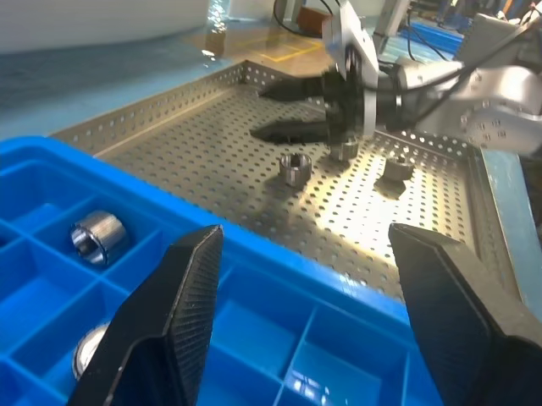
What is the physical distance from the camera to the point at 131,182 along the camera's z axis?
218mm

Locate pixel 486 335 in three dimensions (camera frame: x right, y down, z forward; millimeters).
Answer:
(40, 24, 61)

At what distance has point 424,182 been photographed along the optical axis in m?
0.436

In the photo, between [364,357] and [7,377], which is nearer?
[7,377]

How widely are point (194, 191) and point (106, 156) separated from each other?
4.19 inches

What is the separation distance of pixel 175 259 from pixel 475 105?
11.38 inches

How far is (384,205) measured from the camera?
0.373m

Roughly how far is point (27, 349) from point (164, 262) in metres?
0.122

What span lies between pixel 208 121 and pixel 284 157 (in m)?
0.149

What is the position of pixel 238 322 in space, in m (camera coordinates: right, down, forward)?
(-0.021, 0.075, 0.210)

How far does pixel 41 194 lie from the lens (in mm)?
245

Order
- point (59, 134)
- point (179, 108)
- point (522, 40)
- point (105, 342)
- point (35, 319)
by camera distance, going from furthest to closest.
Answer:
1. point (179, 108)
2. point (59, 134)
3. point (522, 40)
4. point (35, 319)
5. point (105, 342)

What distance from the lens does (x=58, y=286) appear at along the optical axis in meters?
0.201

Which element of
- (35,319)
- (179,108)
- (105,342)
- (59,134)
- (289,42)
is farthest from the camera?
(289,42)

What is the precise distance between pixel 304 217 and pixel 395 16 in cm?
77.7

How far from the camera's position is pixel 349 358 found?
0.199m

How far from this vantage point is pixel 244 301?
0.215 meters

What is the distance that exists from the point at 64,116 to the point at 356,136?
33.4 centimetres

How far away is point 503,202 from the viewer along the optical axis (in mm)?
438

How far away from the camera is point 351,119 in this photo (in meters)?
0.298

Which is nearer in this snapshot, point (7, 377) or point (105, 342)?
point (105, 342)

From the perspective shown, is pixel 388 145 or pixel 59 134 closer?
pixel 59 134

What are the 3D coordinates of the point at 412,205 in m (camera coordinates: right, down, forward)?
(0.162, 0.001, 0.384)
